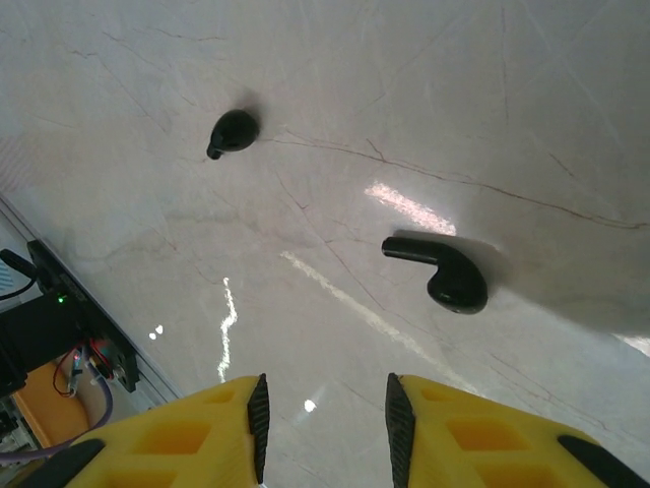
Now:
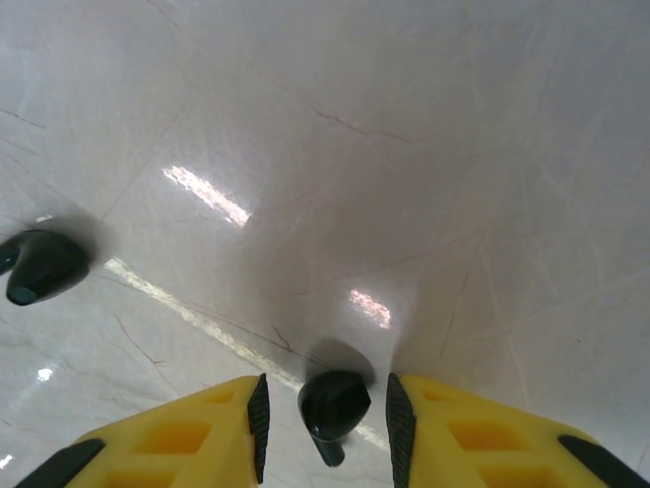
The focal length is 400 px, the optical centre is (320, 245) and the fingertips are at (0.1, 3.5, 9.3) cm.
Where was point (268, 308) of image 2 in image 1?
[361, 123]
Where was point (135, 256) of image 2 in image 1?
[280, 113]
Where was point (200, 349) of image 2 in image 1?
[327, 185]
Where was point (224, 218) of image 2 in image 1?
[320, 53]
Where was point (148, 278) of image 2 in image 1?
[289, 129]
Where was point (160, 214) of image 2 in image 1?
[287, 70]
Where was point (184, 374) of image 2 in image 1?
[320, 215]
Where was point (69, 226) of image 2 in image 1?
[245, 104]
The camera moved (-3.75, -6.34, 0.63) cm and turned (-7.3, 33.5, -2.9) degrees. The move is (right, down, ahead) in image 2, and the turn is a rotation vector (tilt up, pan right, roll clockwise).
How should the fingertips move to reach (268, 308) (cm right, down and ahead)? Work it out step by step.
Match in image 1: (361, 123)
Lens distortion: small
Without the rotation = (361, 123) rotated by (7.3, -33.5, 2.9) degrees = (115, 40)
Shift in y = 40 − 308 = -268 px
Pixels from centre = 40 − 245 = -205 px
Depth = (focal length × move down − pixels from centre × move ahead) ÷ shift = (400 × (-6.34) − (-205) × 0.63) ÷ (-268) = (-2536 − (-129.15)) ÷ (-268) = -2406.85 ÷ (-268) = 9.0 cm
Right of the camera = (x − centre x) × depth ÷ focal length = (268 − 320) × 9.0 ÷ 400 = -1.2 cm
Down from the camera = (y − centre y) × depth ÷ focal length = (308 − 245) × 9.0 ÷ 400 = 1.4 cm
Offset = (right, down, depth) − fingertips = (-1.2, 1.4, 9.0) − (0.1, 3.5, 9.3) = (-1.3, -2.1, -0.3) cm
Is that point where the fingertips would close? no
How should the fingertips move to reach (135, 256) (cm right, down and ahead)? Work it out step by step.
Match in image 1: (280, 113)
Lens distortion: small
Without the rotation = (280, 113) rotated by (7.3, -33.5, 2.9) degrees = (-7, -6)
Shift in y = -6 − 256 = -262 px
Pixels from centre = -6 − 245 = -251 px
Depth = (focal length × move down − pixels from centre × move ahead) ÷ shift = (400 × (-6.34) − (-251) × 0.63) ÷ (-262) = (-2536 − (-158.13)) ÷ (-262) = -2377.87 ÷ (-262) = 9.1 cm
Right of the camera = (x − centre x) × depth ÷ focal length = (135 − 320) × 9.1 ÷ 400 = -4.2 cm
Down from the camera = (y − centre y) × depth ÷ focal length = (256 − 245) × 9.1 ÷ 400 = 0.3 cm
Offset = (right, down, depth) − fingertips = (-4.2, 0.3, 9.1) − (0.1, 3.5, 9.3) = (-4.3, -3.2, -0.2) cm
Is that point where the fingertips would close? no
